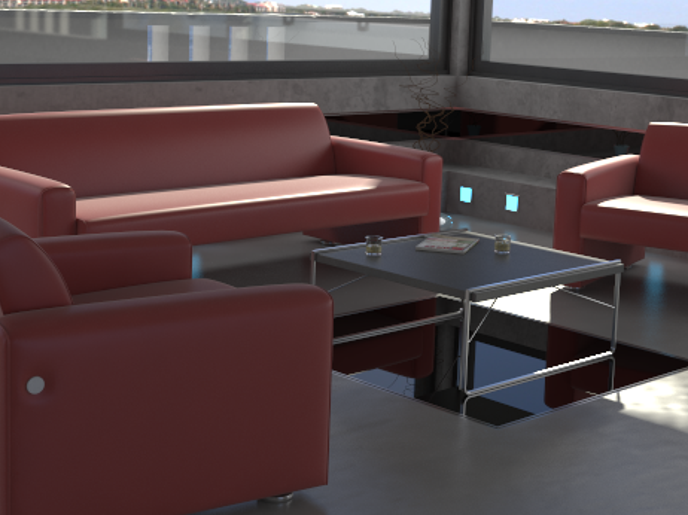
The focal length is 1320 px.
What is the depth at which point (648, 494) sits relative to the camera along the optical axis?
169 inches

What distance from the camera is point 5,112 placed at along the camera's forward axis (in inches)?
295

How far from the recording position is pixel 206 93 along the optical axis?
27.5 ft

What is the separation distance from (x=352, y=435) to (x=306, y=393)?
30.2 inches

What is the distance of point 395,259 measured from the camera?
5.78 meters

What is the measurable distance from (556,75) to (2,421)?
6524 mm

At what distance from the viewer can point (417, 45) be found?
9.81 meters

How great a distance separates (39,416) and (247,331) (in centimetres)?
65

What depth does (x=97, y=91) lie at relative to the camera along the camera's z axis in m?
7.85

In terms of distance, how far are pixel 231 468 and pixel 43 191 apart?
234 centimetres

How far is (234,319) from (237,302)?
2.1 inches

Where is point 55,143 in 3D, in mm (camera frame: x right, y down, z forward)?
(-1463, -583, 6785)

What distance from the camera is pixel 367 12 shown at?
30.9ft

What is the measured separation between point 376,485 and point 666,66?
5313 millimetres

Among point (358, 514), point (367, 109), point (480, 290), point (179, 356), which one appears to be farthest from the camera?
point (367, 109)

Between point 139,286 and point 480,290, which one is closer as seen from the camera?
point 139,286

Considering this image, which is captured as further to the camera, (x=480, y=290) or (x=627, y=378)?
(x=627, y=378)

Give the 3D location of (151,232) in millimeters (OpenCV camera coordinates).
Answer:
(-704, -92, 4883)

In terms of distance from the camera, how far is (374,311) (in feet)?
21.7

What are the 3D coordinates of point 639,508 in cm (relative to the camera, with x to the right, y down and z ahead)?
(94, 79, 419)

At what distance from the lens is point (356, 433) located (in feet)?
15.8

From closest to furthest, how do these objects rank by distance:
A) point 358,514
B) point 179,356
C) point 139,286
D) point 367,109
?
point 179,356 → point 358,514 → point 139,286 → point 367,109

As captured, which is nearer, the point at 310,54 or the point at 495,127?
the point at 310,54
